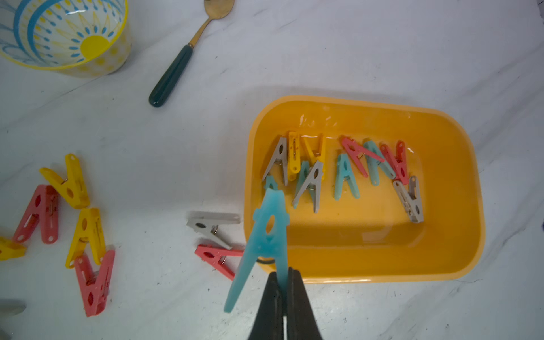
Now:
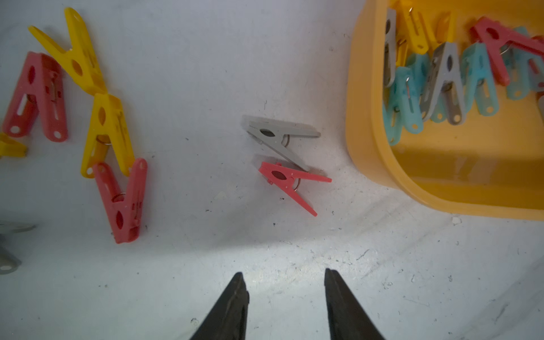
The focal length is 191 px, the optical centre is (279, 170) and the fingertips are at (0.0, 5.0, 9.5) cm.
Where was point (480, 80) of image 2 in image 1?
[346, 177]
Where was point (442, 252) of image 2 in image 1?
[337, 299]
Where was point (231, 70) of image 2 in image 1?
[178, 182]
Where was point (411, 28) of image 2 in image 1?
[291, 154]
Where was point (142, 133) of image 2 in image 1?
[113, 230]
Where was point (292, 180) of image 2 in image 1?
[219, 257]
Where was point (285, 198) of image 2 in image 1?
[216, 269]
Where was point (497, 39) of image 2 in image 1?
[354, 151]
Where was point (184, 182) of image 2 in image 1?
[142, 263]
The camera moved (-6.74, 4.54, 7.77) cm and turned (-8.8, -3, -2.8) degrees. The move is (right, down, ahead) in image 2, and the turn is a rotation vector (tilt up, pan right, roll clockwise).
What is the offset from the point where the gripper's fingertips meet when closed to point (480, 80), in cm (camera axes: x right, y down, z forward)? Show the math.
Match in image 1: (346, 177)
Lens distortion: small
With the camera's turn undone = (346, 177) rotated by (8.8, 3, 2.8) degrees = (358, 151)
Parallax in x = 358 - 480 = -122 px
Pixels from centre = 358 - 279 = 79 px
Depth = (focal length * move right - pixels from centre * move ahead) / parallax = (191 * (-6.74) - 79 * 7.77) / (-122) = (-1287.34 - 613.83) / (-122) = -1901.17 / (-122) = 15.6 cm
Right of the camera: about 16.5 cm
Down from the camera: about -6.9 cm
Offset = (right, down, depth) - fingertips = (16.5, -6.9, 15.6) - (0.0, 5.0, 9.5) = (16.5, -11.9, 6.1) cm
If I closed now, would that point be between the fingertips? no
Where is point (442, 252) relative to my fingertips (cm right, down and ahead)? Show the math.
Match in image 1: (337, 299)
Lens distortion: small
With the camera's turn undone = (337, 299) rotated by (8.8, 3, 2.8) degrees = (337, 264)
Parallax in x = 337 - 442 = -105 px
Pixels from centre = 337 - 279 = 58 px
Depth = (focal length * move right - pixels from centre * move ahead) / parallax = (191 * (-6.74) - 58 * 7.77) / (-105) = (-1287.34 - 450.66) / (-105) = -1738 / (-105) = 16.6 cm
Right of the camera: about 14.2 cm
Down from the camera: about 6.7 cm
Offset = (right, down, depth) - fingertips = (14.2, 6.7, 16.6) - (0.0, 5.0, 9.5) = (14.2, 1.7, 7.1) cm
If I closed now, would that point be between the fingertips? no
